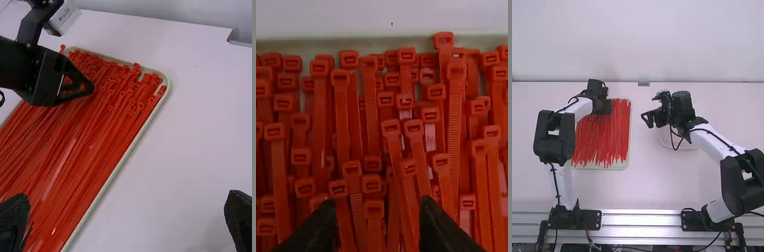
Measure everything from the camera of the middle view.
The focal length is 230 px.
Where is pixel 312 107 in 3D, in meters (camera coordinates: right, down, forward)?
(-0.035, -0.009, 0.116)

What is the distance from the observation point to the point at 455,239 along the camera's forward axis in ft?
0.202

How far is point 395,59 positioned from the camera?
0.408 ft

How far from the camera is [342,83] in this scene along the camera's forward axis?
0.114 metres

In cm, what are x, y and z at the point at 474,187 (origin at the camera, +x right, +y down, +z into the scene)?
(4.8, 3.2, 12.2)

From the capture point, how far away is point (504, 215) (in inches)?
4.96

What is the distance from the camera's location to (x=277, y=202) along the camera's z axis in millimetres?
105

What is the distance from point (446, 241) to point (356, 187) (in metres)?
0.059

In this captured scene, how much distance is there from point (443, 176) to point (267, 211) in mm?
84

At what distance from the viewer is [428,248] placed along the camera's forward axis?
0.265ft

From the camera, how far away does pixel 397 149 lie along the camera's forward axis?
0.377ft

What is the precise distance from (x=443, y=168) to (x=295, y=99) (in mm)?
80

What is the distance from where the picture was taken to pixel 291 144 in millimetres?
113

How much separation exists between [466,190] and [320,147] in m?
0.078

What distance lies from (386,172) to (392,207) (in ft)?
0.057

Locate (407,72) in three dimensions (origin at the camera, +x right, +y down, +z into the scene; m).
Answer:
(0.013, -0.027, 0.121)

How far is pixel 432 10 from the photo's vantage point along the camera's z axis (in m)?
0.138

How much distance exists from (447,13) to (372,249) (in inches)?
5.39
